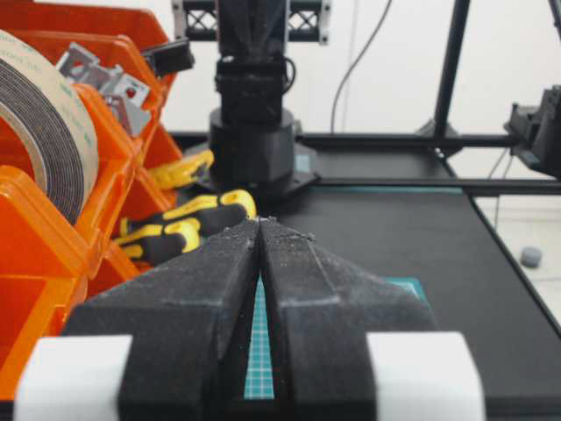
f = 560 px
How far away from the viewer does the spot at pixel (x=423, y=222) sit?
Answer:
Roughly 72.5 centimeters from the viewpoint.
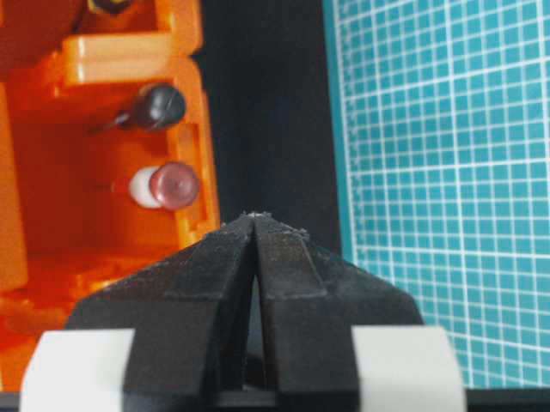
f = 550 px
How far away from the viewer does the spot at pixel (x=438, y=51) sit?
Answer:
Roughly 31.2 centimeters from the viewpoint.
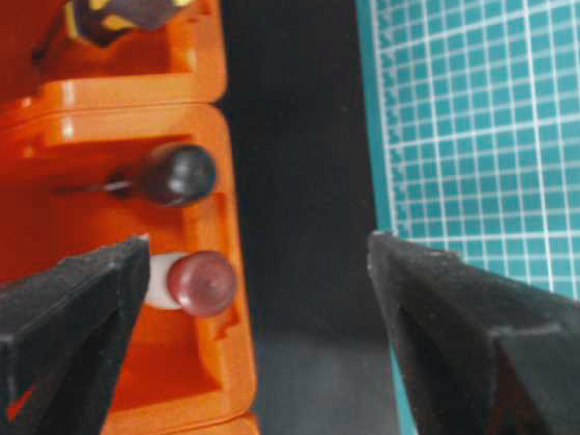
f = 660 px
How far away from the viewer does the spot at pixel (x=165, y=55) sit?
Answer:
Roughly 23.6 centimeters from the viewpoint.
